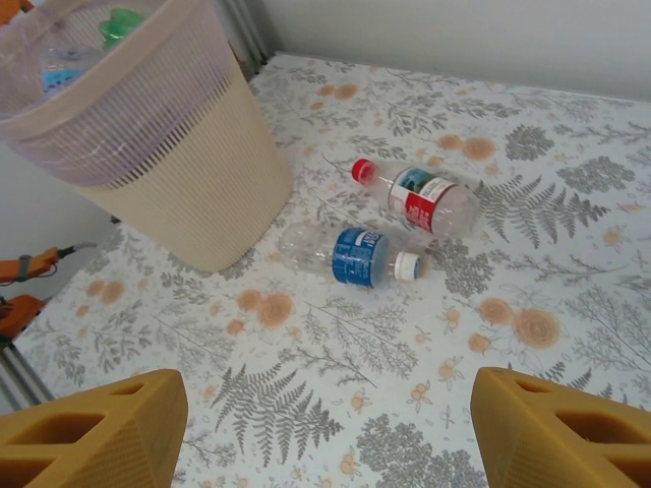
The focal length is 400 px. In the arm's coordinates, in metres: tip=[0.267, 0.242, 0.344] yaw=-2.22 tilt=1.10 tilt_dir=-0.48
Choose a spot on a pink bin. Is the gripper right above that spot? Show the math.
Pink bin: pixel (154, 132)
Going straight down, the gripper lands at: (445, 485)
Offset right in the picture ≈ -0.204 m
Offset up in the picture ≈ 0.276 m
Picture right, in the arm's axes = (cos(yaw), sin(yaw)) = (cos(-2.22), sin(-2.22)) = (-0.605, -0.797)
Picture up, in the arm's axes = (-sin(yaw), cos(yaw)) = (0.797, -0.605)
Move = offset right × picture right + offset up × picture up = -0.204 × (-0.605, -0.797) + 0.276 × (0.797, -0.605) = (0.343, -0.004) m
Goal = tip + move = (0.267, 0.242) + (0.343, -0.004) = (0.610, 0.238) m
Distance to move = √(0.343² + (-0.004)²) = 0.343 m
Lined up (within 0.02 m)? 0.343 ≥ 0.02, so no
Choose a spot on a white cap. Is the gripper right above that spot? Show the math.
White cap: pixel (407, 266)
Going straight down, the gripper lands at: (445, 485)
Offset right in the picture ≈ -0.004 m
Offset up in the picture ≈ 0.197 m
Picture right, in the arm's axes = (cos(yaw), sin(yaw)) = (cos(-2.22), sin(-2.22)) = (-0.605, -0.797)
Picture up, in the arm's axes = (-sin(yaw), cos(yaw)) = (0.797, -0.605)
Move = offset right × picture right + offset up × picture up = -0.004 × (-0.605, -0.797) + 0.197 × (0.797, -0.605) = (0.159, -0.116) m
Goal = tip + move = (0.267, 0.242) + (0.159, -0.116) = (0.426, 0.126) m
Distance to move = √(0.159² + (-0.116)²) = 0.197 m
Lined up (within 0.02 m)? 0.197 ≥ 0.02, so no
